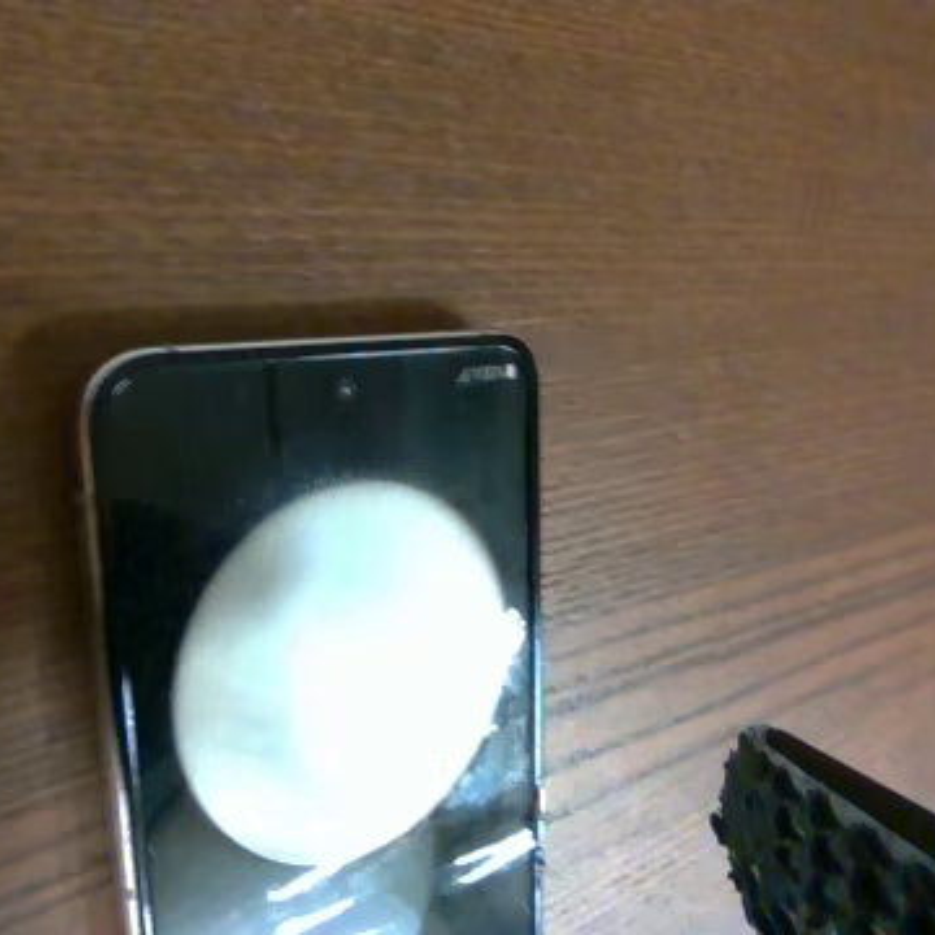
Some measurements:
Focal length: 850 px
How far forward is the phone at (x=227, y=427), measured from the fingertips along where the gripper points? 29 mm
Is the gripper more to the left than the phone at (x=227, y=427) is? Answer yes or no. No
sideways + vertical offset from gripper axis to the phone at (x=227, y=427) 15 mm to the left / 29 mm up
